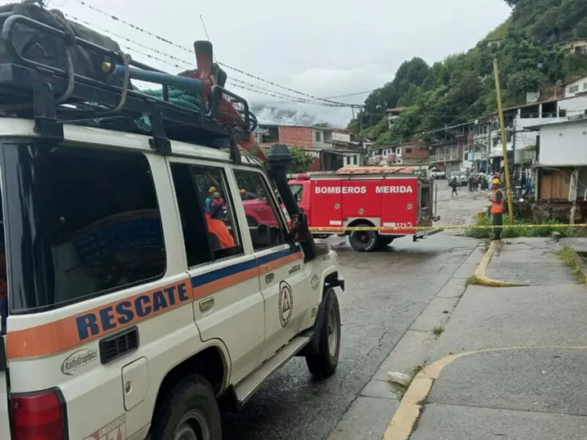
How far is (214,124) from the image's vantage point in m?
3.81

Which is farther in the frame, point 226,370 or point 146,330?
point 226,370

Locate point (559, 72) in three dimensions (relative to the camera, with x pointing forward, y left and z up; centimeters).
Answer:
(7525, -3485, 1930)

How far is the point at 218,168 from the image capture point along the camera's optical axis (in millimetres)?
3823

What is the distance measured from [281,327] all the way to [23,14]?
8.92 ft

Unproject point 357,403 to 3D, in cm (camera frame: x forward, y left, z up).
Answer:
(491, -54, -155)

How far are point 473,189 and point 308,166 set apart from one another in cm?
1636

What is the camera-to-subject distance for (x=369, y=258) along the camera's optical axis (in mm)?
14844

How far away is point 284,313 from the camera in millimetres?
4447

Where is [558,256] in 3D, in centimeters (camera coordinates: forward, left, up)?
(1214, -559, -77)

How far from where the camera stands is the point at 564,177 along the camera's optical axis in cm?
2554

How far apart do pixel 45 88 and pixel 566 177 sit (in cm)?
2660

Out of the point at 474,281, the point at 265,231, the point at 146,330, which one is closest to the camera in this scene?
the point at 146,330

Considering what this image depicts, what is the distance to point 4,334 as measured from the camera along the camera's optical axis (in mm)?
2116

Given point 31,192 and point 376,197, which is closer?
point 31,192

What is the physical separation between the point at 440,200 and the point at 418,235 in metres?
26.0

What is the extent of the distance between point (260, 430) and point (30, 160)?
299 centimetres

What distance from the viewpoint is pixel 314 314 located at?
5.27 meters

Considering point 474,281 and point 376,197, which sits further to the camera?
point 376,197

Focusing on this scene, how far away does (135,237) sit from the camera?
112 inches

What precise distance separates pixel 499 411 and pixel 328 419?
131 centimetres

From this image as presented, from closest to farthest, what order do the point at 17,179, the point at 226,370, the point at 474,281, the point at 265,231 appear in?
1. the point at 17,179
2. the point at 226,370
3. the point at 265,231
4. the point at 474,281

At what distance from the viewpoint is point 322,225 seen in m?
16.7
